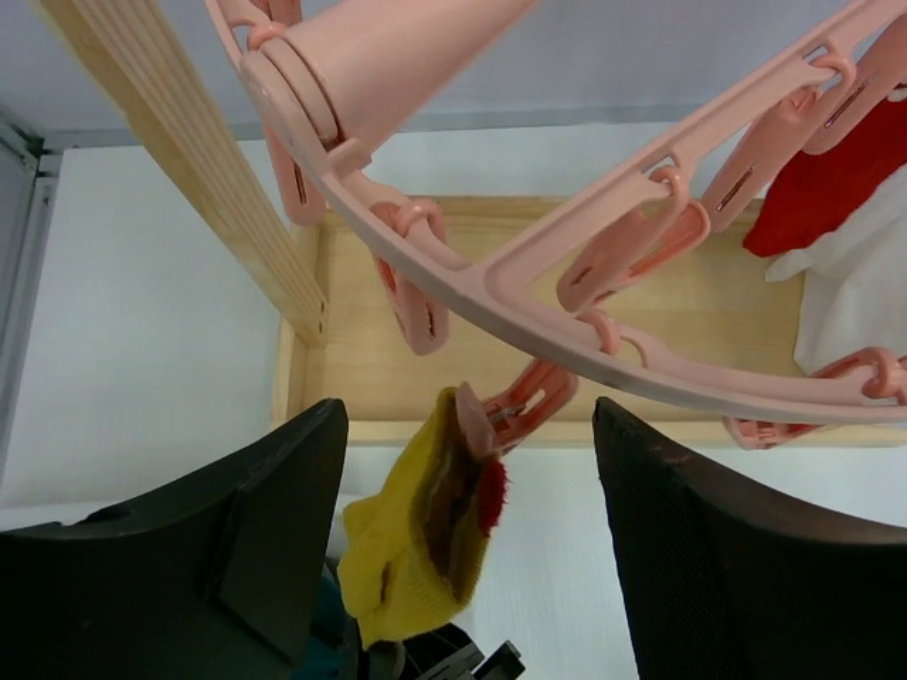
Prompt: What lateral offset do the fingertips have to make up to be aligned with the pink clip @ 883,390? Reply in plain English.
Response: 3.8 inches right.

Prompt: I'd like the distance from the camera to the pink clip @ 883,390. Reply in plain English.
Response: I'd estimate 5.0 inches.

